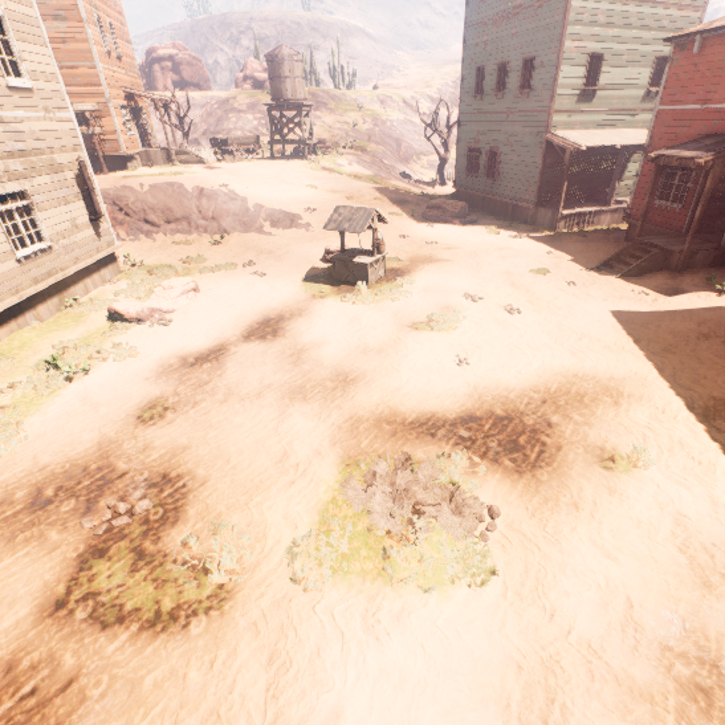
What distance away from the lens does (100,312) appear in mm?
13196

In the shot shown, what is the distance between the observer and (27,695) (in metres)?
4.27

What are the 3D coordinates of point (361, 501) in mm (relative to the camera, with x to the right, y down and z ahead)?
(-4, 1861, 5566)

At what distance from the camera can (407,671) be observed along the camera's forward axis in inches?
164

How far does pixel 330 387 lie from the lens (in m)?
8.94

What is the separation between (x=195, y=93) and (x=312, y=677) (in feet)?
186

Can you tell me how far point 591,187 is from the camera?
71.5 ft

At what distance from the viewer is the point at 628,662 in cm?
409

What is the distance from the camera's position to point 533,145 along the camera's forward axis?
20.6 metres

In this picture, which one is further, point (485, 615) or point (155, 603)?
point (155, 603)

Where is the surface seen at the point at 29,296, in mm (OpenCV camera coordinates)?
(-9030, -1766, 12237)

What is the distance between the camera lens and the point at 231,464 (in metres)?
7.04

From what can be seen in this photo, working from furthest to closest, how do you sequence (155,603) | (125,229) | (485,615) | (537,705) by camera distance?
1. (125,229)
2. (155,603)
3. (485,615)
4. (537,705)

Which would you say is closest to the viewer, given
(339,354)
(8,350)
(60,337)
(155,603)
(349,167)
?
(155,603)

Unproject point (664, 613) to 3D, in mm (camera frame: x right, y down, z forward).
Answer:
(3413, 2831, 4465)

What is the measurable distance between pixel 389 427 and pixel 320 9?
101 metres

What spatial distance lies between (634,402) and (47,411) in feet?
37.6

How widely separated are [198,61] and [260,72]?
10.8m

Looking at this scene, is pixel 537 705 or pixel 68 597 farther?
pixel 68 597

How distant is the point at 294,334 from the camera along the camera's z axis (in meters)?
11.3

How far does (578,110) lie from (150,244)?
67.9ft

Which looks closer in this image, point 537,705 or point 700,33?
point 537,705

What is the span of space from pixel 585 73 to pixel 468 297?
14212 millimetres
